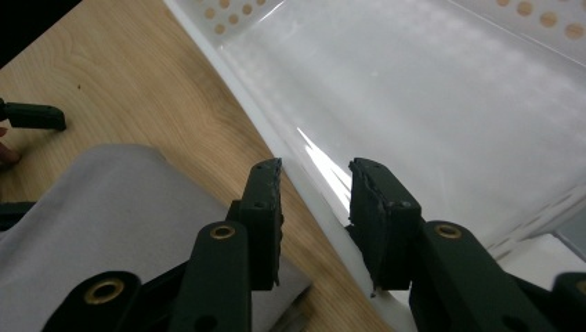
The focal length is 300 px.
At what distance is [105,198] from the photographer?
19.0 centimetres

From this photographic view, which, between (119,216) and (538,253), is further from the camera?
(119,216)

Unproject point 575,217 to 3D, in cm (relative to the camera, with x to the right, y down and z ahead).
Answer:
(10.6, 2.0, 11.2)

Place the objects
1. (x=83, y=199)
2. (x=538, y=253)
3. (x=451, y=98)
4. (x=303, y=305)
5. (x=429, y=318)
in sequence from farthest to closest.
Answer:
(x=83, y=199), (x=451, y=98), (x=303, y=305), (x=538, y=253), (x=429, y=318)

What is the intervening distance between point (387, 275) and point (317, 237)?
3.64 inches

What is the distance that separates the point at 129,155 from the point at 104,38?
222mm

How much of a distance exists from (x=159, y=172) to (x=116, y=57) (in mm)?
197

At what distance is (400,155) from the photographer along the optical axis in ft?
0.560

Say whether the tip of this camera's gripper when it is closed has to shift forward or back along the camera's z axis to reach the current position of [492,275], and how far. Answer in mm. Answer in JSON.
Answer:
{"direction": "back", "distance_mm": 58}

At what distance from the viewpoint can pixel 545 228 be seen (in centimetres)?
11.3

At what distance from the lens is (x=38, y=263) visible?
7.69 inches

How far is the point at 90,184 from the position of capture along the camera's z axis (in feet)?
0.648

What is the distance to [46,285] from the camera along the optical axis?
0.188 metres

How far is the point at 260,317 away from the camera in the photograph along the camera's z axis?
0.139m

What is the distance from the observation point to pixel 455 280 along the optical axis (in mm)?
54

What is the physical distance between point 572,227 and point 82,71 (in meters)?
0.414

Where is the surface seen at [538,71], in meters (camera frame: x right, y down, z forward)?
(0.137, -0.053, 0.166)

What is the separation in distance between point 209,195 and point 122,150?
76 mm

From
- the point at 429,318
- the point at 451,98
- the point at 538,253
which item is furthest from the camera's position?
the point at 451,98

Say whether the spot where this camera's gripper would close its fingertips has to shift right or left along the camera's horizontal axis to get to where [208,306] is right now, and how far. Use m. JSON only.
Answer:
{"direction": "left", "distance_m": 0.023}

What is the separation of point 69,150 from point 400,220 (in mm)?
304

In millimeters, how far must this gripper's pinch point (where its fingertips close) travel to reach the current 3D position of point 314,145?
81

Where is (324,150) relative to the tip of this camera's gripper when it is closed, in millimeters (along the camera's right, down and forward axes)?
(11, -16, 75)

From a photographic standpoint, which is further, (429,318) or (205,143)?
(205,143)

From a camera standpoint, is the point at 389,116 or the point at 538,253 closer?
the point at 538,253

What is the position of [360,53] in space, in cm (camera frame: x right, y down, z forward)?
(4.7, -7.8, 20.7)

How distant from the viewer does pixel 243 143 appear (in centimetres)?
21.1
